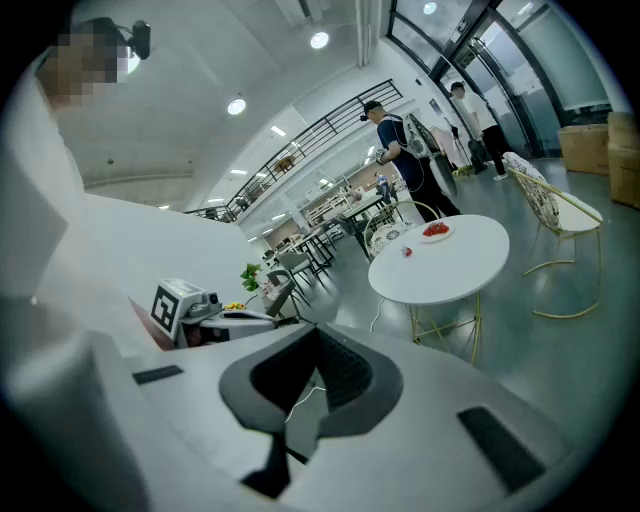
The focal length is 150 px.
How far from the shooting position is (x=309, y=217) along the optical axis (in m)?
5.027

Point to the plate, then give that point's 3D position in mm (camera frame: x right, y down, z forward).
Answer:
[434,238], at (429, -53, 482)

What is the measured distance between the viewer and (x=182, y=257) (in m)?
2.059

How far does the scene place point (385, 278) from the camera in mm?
492

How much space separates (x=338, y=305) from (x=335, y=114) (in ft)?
17.574

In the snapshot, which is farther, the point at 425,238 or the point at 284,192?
the point at 284,192

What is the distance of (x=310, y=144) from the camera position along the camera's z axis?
4395 mm

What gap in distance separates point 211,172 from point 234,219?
204.5cm

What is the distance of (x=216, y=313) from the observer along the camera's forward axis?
20.5cm

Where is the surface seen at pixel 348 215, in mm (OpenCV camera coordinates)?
(482, -611, 2412)

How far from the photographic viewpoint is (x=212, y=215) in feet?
16.851

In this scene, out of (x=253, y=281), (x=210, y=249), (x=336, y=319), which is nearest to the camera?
(x=253, y=281)

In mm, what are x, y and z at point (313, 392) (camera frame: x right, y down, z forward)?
(-43, 1067, 908)

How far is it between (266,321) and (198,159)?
6.340 metres

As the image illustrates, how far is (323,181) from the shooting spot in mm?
4834

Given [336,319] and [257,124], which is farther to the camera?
[257,124]

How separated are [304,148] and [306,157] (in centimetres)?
50.2

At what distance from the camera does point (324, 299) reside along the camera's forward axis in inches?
84.23
